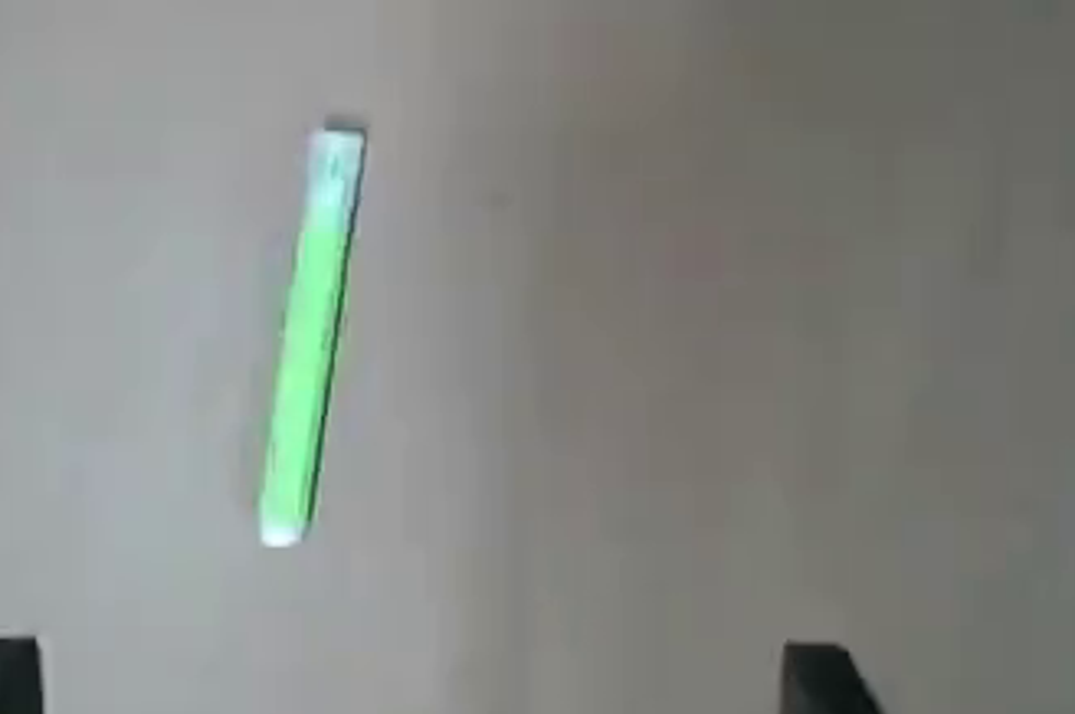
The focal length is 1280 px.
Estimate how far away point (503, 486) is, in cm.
40.8
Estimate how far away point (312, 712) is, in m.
0.419
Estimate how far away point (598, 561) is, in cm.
41.1
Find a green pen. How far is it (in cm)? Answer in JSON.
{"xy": [339, 142], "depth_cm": 38.9}
